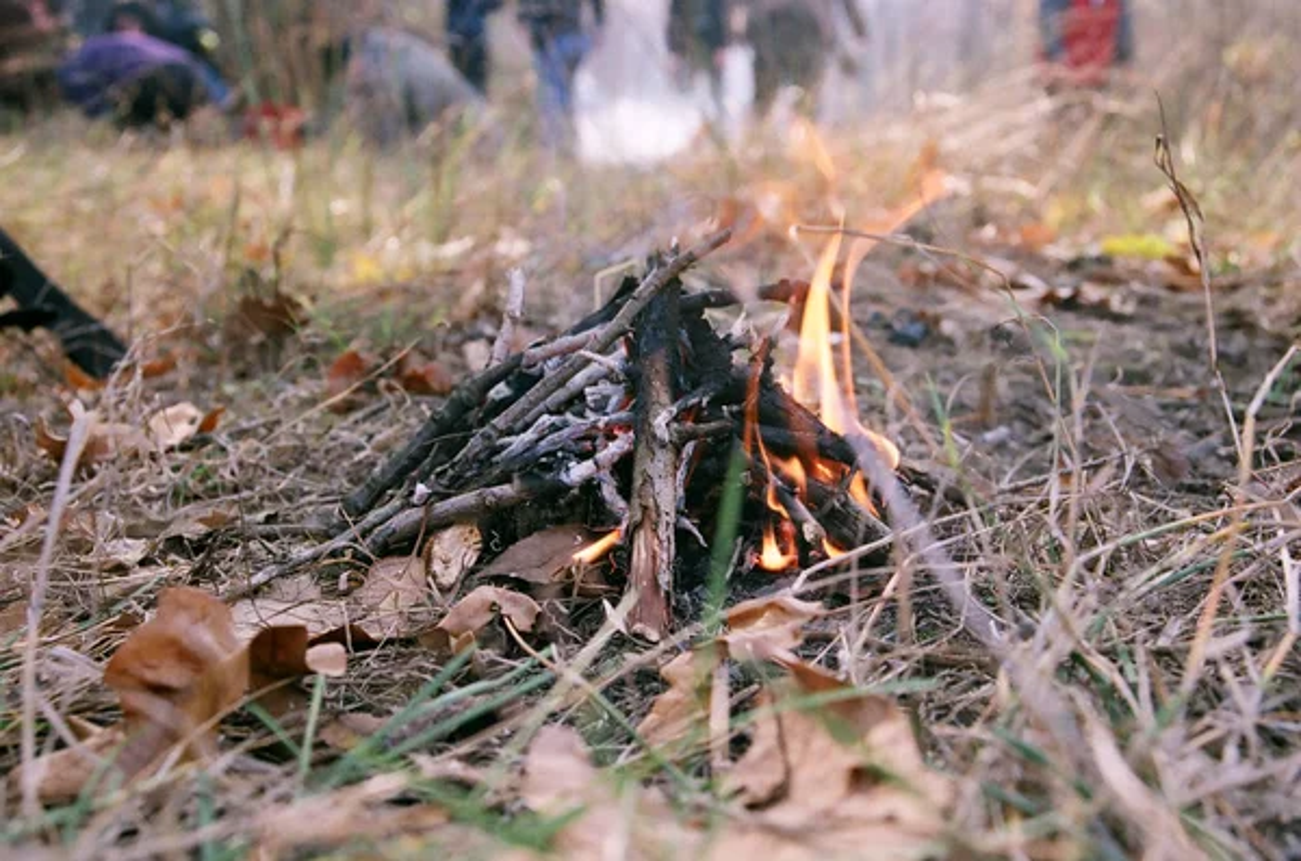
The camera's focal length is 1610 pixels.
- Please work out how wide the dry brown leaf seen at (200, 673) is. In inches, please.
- approximately 2.7 inches
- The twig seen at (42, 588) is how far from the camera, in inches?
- approximately 26.2 inches
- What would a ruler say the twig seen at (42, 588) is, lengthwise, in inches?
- approximately 7.1 inches
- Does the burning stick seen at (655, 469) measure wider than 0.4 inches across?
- yep
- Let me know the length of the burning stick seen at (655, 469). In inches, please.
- approximately 6.9 inches
